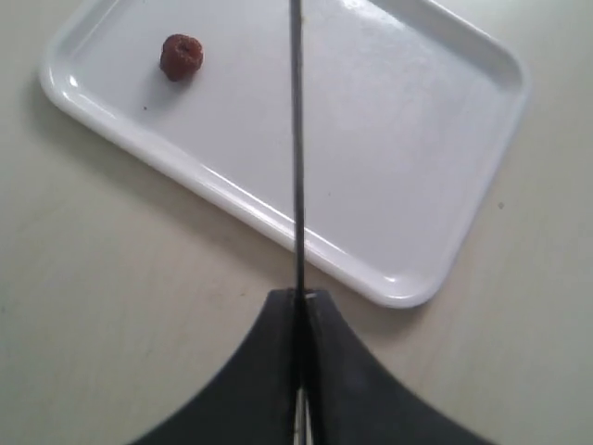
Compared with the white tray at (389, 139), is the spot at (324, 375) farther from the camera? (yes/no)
No.
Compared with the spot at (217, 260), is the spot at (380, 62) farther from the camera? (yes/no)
Yes.
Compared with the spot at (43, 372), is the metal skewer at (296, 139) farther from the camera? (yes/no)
Yes.
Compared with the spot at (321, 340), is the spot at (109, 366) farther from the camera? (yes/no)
Yes.
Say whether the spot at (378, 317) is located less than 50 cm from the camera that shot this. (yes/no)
Yes.
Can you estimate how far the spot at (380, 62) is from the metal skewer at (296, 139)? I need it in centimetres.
Roughly 8.0 cm.
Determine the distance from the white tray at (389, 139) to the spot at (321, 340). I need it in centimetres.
Roughly 21.5 cm.
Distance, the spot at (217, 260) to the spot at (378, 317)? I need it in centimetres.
Roughly 9.7 cm.
